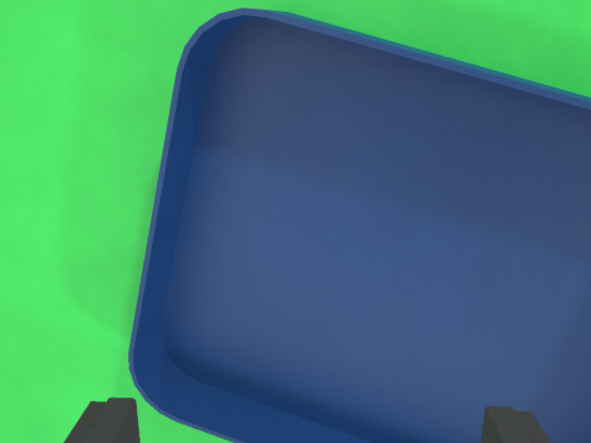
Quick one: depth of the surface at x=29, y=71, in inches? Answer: Estimated at 10.1 inches.
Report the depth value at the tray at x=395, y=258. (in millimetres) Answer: About 243 millimetres.
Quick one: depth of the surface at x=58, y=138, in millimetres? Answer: Roughly 263 millimetres.
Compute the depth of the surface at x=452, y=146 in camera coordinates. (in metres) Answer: Roughly 0.224 metres from the viewpoint.
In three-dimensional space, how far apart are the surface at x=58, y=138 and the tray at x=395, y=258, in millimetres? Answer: Estimated: 156 millimetres.
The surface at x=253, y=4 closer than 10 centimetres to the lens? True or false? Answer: false
